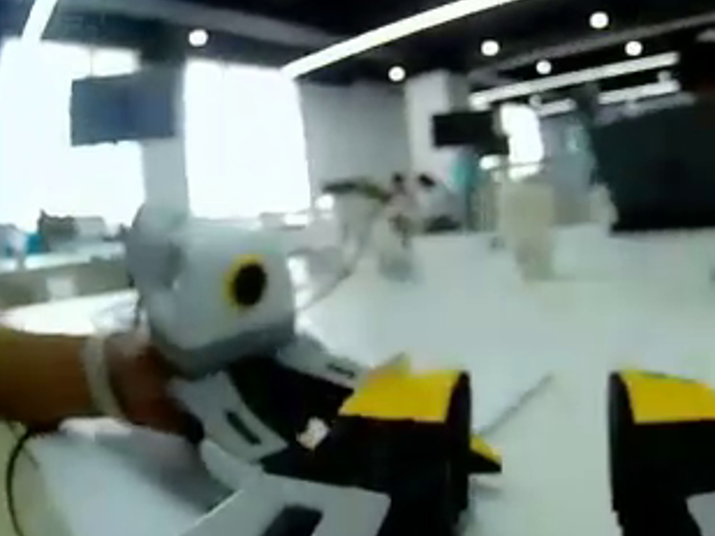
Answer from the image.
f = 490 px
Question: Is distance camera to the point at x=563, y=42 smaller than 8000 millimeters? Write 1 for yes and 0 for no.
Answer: 1

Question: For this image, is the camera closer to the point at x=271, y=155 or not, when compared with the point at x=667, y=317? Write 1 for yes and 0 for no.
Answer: 0

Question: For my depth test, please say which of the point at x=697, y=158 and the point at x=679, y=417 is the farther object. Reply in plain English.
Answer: Of the point at x=697, y=158 and the point at x=679, y=417, the more distant from the viewpoint is the point at x=697, y=158.

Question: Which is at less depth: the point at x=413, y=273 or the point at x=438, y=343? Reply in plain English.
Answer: In this photo, of the point at x=413, y=273 and the point at x=438, y=343, the one closer to the camera is the point at x=438, y=343.

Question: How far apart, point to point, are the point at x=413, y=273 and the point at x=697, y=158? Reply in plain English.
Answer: As the crow flies, the point at x=413, y=273 to the point at x=697, y=158 is 522 millimeters.

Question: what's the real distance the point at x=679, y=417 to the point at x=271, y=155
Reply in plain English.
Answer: The distance of the point at x=679, y=417 from the point at x=271, y=155 is about 5768 millimeters.

